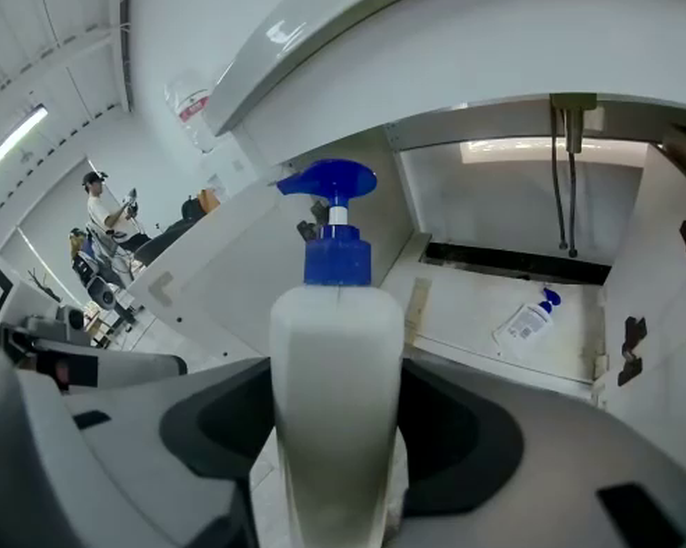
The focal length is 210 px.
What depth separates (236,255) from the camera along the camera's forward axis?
0.956 feet

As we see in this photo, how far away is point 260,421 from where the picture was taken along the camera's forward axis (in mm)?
75

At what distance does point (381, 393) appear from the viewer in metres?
0.073

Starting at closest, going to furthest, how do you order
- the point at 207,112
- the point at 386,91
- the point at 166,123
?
the point at 386,91 → the point at 207,112 → the point at 166,123

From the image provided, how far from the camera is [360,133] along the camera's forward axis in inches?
18.00

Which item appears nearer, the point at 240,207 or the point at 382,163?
the point at 240,207

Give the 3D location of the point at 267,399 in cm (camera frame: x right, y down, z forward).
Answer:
(-3.2, 5.4, 8.2)

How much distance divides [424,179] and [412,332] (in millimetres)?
496

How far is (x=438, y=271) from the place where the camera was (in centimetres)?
57.6

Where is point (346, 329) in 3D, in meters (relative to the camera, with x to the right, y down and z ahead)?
(0.001, 0.019, 0.070)

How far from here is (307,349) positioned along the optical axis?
0.070 m

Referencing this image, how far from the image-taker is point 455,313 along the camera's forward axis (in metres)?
0.473

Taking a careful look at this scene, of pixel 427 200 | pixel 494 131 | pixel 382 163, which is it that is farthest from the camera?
pixel 427 200

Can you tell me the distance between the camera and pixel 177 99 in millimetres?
689

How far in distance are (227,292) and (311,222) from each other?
18.4 centimetres

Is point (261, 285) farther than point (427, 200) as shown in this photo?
No

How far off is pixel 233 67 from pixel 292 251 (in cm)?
28.0

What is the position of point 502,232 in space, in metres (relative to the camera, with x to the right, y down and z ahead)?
(0.545, -0.132, 0.612)

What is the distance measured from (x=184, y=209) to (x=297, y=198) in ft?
7.400

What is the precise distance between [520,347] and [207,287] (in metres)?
0.562

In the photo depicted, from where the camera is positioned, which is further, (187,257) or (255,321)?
(255,321)

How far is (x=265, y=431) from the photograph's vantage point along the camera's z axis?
0.078 meters
